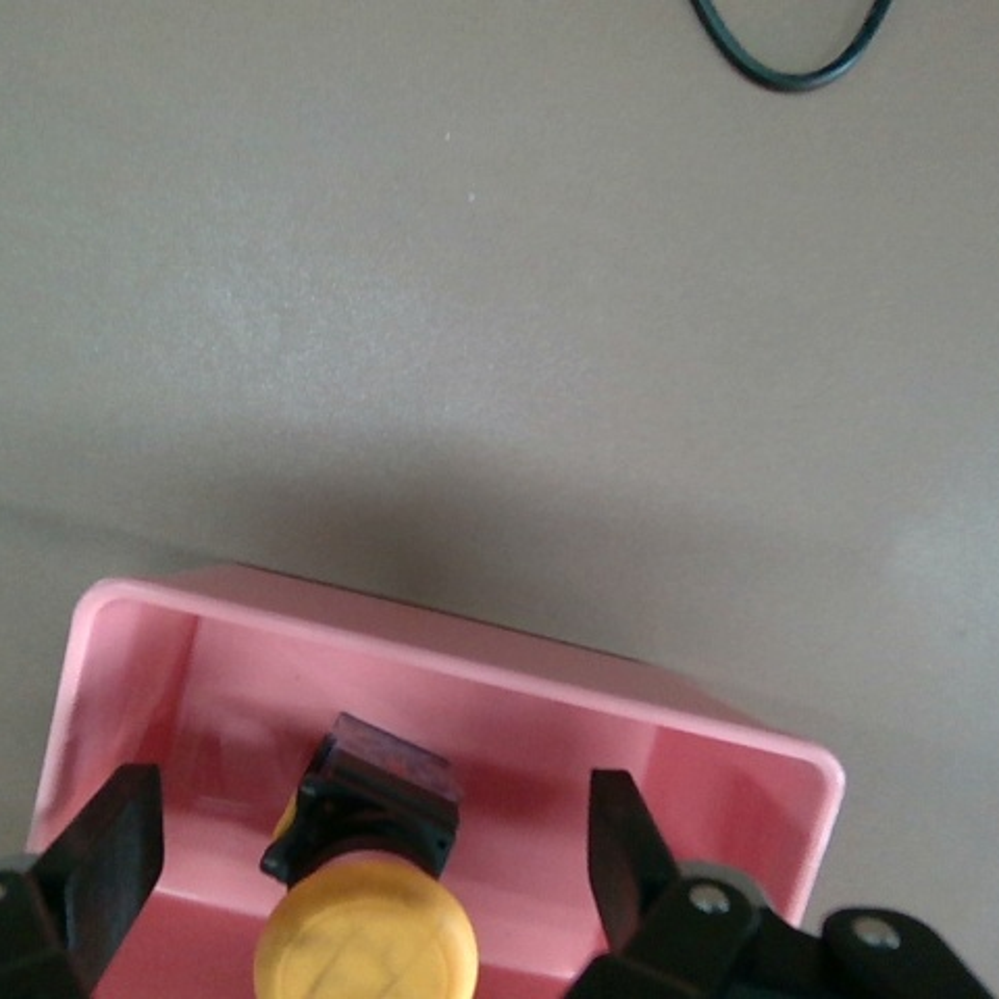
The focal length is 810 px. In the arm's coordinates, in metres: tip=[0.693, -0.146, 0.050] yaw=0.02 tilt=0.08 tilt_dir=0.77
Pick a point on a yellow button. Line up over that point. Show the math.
Yellow button: at (365, 939)
Spot straight below the gripper: (382, 776)
Offset right in the image ≈ -0.003 m
Offset up in the image ≈ -0.012 m
Image right, in the arm's axes = (cos(yaw), sin(yaw)) = (cos(0.02), sin(0.02)) = (1.000, 0.020)
Image up, in the arm's axes = (-sin(yaw), cos(yaw)) = (-0.020, 1.000)
Move = offset right * image right + offset up * image up = -0.003 * (1.000, 0.020) + (-0.012) * (-0.020, 1.000) = (-0.003, -0.012) m
New position = tip + move = (0.693, -0.146) + (-0.003, -0.012) = (0.690, -0.158) m
Distance to move = sqrt((-0.003)^2 + (-0.012)^2) = 0.012 m
Lined up before moving (within 0.02 m)? 0.012 < 0.02, so yes
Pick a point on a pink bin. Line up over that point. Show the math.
Pink bin: at (473, 675)
Spot straight below the gripper: (382, 776)
Offset right in the image ≈ 0.018 m
Offset up in the image ≈ 0.028 m
Image right, in the arm's axes = (cos(yaw), sin(yaw)) = (cos(0.02), sin(0.02)) = (1.000, 0.020)
Image up, in the arm's axes = (-sin(yaw), cos(yaw)) = (-0.020, 1.000)
Move = offset right * image right + offset up * image up = 0.018 * (1.000, 0.020) + 0.028 * (-0.020, 1.000) = (0.017, 0.028) m
New position = tip + move = (0.693, -0.146) + (0.017, 0.028) = (0.710, -0.118) m
Distance to move = sqrt(0.017^2 + 0.028^2) = 0.033 m
Lined up before moving (within 0.02 m)? 0.033 >= 0.02, so no
